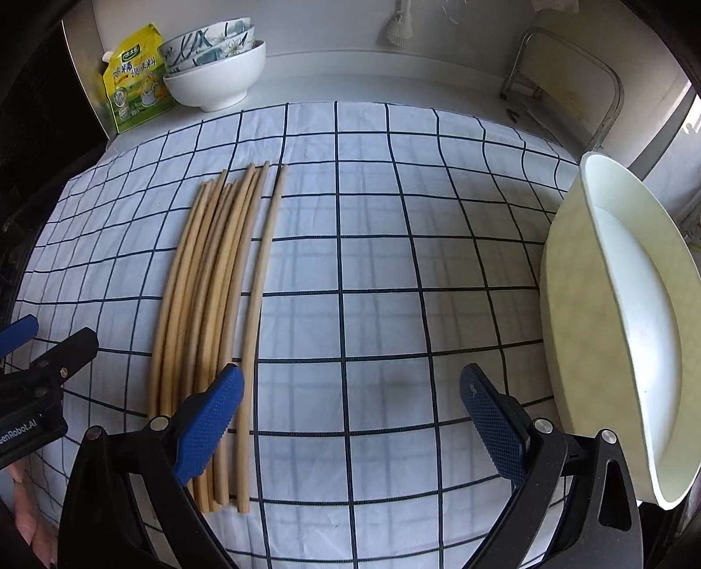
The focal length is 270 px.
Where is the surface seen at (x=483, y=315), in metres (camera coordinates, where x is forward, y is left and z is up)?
(0.152, -0.082, -0.011)

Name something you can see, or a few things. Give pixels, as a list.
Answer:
- large white basin [622, 324]
- metal rack [618, 93]

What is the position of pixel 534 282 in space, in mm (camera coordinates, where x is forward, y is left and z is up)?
(163, -133, 11)

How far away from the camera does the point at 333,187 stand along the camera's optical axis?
0.189m

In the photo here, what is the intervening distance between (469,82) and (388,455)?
0.502m

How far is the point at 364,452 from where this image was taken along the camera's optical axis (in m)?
0.120

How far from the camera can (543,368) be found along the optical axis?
13.8 centimetres

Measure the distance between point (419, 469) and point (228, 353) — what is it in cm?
11.9

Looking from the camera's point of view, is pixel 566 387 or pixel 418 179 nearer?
pixel 566 387

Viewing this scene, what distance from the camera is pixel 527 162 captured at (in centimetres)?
20.9

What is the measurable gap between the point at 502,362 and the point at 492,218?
11.2 cm

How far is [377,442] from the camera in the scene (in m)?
0.123

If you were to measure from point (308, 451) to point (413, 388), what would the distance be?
6.4 centimetres

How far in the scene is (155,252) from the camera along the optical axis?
16.2 cm

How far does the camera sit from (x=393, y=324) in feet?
0.487

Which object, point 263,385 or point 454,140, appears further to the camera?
point 454,140

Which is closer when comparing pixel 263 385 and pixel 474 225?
pixel 263 385

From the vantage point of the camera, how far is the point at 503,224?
0.600 feet
